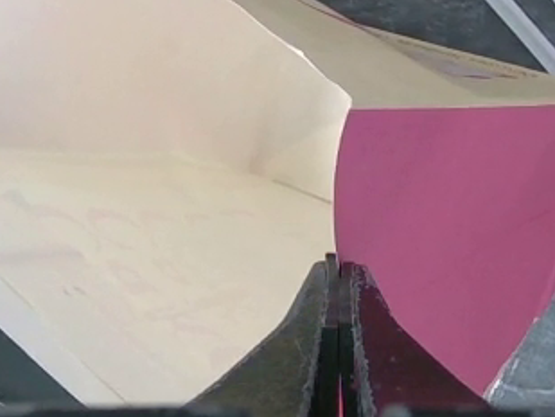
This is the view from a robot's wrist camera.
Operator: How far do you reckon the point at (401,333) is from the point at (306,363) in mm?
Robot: 18
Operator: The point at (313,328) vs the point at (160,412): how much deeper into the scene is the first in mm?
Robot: 70
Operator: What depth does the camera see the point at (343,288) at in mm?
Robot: 126
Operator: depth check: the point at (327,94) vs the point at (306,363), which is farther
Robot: point at (327,94)
